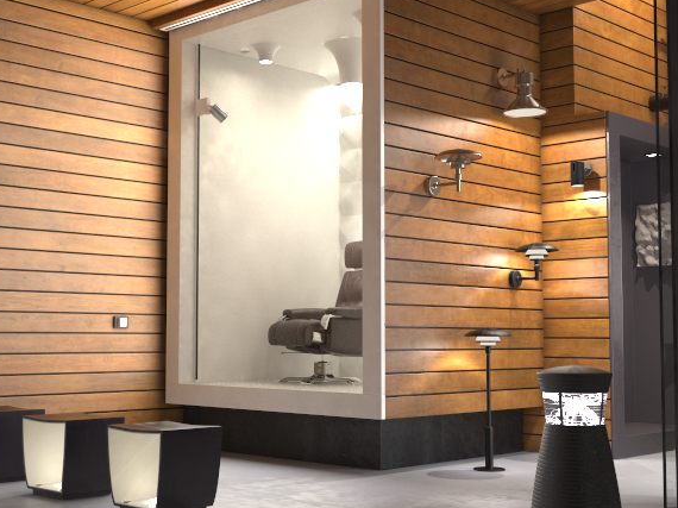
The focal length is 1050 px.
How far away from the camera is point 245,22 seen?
23.3ft

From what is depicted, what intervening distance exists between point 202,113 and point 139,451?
3283 millimetres

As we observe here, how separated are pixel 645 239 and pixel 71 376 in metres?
4.44

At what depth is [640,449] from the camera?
7.23 metres

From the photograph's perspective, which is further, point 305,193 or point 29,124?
point 305,193

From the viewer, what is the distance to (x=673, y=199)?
12.7 feet

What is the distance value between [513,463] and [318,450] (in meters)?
1.24

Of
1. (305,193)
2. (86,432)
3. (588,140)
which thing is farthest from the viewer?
(305,193)

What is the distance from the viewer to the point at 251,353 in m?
7.87

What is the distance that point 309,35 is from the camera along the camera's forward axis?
7441 mm

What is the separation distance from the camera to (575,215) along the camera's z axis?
7266mm

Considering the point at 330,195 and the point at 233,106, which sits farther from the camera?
the point at 330,195

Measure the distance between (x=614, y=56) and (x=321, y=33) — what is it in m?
2.15

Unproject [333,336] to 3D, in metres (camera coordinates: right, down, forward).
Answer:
(-0.04, 0.57, 7.34)

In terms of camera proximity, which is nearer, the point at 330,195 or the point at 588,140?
the point at 588,140

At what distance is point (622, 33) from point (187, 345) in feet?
12.8

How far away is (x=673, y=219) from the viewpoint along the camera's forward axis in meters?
3.86

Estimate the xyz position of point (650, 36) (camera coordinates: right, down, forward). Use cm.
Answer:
(237, -166, 819)

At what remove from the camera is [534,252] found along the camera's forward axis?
6.96 m

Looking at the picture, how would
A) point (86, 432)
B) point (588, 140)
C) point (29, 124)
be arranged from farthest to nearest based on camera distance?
point (588, 140), point (29, 124), point (86, 432)

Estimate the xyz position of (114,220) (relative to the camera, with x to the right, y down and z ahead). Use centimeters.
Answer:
(-156, -23, 724)

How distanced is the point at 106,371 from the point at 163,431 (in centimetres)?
275

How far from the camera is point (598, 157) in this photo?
720 cm
